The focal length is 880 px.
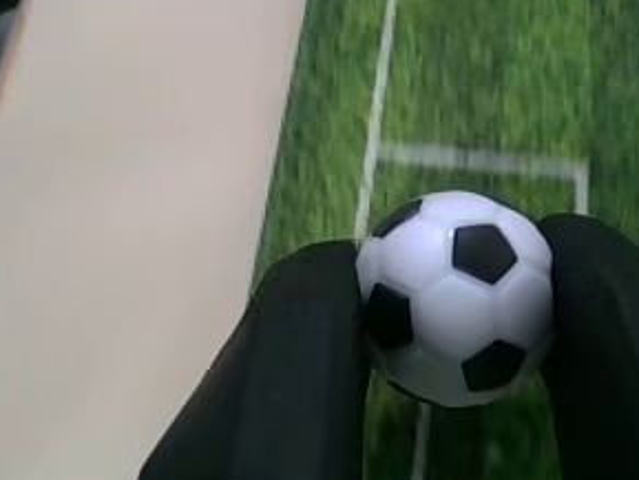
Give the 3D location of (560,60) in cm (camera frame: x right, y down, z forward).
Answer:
(3.6, -2.7, 12.8)

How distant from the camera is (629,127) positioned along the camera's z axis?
12.2 cm

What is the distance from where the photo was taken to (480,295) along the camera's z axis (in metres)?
0.083

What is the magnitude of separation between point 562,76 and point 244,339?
0.074m

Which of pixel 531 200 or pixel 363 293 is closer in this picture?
pixel 363 293

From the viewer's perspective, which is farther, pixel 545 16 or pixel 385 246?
pixel 545 16

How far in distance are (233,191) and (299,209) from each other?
1.2cm

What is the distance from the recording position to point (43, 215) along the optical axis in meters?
0.126

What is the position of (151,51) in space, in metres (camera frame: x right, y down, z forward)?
(-0.026, -0.029, 0.137)

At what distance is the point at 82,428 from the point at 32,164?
0.126 feet

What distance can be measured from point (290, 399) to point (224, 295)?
0.053 meters

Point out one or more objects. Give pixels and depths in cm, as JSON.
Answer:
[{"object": "soccer ball", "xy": [461, 293], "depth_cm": 8.3}]

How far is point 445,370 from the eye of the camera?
85 mm

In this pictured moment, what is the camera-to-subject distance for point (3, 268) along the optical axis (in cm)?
12.2

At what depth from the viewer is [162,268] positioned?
12.2cm

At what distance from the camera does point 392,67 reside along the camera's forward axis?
0.428 feet

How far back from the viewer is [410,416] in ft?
0.354
